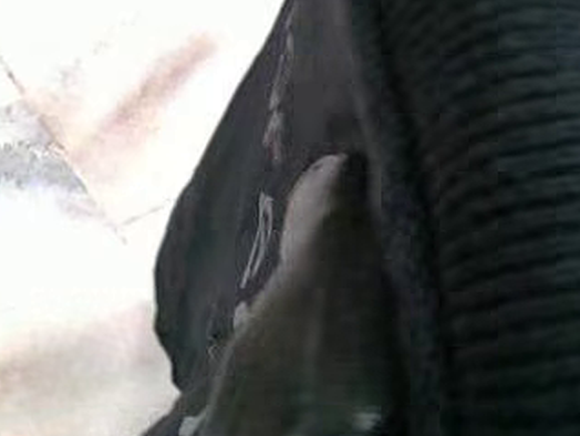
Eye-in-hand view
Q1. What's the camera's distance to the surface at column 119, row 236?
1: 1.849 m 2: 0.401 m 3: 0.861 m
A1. 3: 0.861 m

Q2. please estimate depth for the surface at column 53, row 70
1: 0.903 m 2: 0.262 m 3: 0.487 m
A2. 1: 0.903 m

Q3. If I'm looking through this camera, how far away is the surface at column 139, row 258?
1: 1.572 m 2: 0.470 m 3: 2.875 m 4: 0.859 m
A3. 4: 0.859 m

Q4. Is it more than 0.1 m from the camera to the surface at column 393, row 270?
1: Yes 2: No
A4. 2: No

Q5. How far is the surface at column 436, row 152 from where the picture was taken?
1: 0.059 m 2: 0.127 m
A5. 1: 0.059 m

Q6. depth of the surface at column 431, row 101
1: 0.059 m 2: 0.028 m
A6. 1: 0.059 m

